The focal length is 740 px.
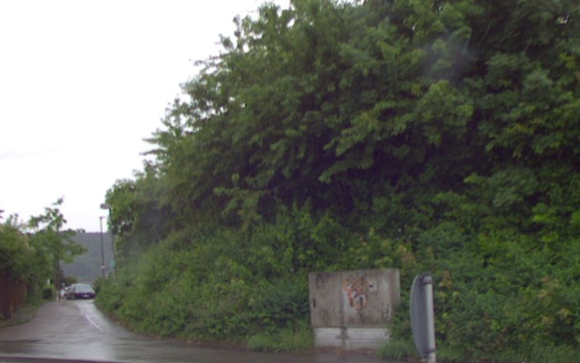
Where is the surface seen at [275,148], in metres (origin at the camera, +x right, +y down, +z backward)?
(-0.34, -0.68, -16.33)

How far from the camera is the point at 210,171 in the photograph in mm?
20065

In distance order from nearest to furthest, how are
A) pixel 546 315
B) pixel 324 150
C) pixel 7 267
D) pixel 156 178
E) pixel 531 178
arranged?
pixel 546 315 → pixel 531 178 → pixel 324 150 → pixel 7 267 → pixel 156 178

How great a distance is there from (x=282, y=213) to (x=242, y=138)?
197cm

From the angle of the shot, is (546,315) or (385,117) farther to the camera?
(385,117)

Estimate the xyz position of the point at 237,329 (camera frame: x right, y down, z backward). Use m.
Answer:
(-1.16, 3.11, -15.97)

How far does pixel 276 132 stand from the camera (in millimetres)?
17181

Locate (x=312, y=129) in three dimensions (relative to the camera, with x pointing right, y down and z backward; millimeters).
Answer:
(474, -1102, -16977)

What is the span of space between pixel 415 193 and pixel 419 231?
0.96m

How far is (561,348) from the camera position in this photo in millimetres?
12343

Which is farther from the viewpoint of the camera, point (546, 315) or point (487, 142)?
point (487, 142)

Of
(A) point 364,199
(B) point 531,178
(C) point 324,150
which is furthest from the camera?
(A) point 364,199

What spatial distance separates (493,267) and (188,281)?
8.33m

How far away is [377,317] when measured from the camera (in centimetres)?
1438

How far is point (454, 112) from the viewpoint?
15.6m

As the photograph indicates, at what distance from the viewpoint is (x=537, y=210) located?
15.1 metres

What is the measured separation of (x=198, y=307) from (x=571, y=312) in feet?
27.9

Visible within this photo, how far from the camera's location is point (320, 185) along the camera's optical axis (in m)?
18.6

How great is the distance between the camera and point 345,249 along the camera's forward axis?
1683cm

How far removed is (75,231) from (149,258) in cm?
2240

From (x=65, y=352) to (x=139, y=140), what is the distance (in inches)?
419

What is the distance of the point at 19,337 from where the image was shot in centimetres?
2018
